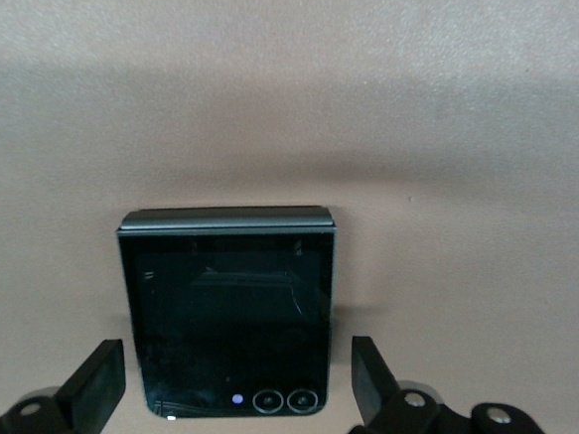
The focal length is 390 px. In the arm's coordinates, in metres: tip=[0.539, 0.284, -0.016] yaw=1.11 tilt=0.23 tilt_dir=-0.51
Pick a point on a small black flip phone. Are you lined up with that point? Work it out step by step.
Small black flip phone: pixel (229, 309)
Going straight down, the gripper lands at: (240, 345)
Error right in the picture ≈ -0.001 m
Error up in the picture ≈ 0.033 m
Picture right, in the arm's axes = (cos(yaw), sin(yaw)) = (cos(1.11), sin(1.11)) = (0.445, 0.896)
Picture up, in the arm's axes = (-sin(yaw), cos(yaw)) = (-0.896, 0.445)
Move = error right × picture right + error up × picture up = -0.001 × (0.445, 0.896) + 0.033 × (-0.896, 0.445) = (-0.030, 0.014) m
Target = tip + move = (0.539, 0.284) + (-0.030, 0.014) = (0.509, 0.298) m
Distance to move = √((-0.030)² + 0.014²) = 0.033 m
Lined up (within 0.02 m)? 0.033 ≥ 0.02, so no
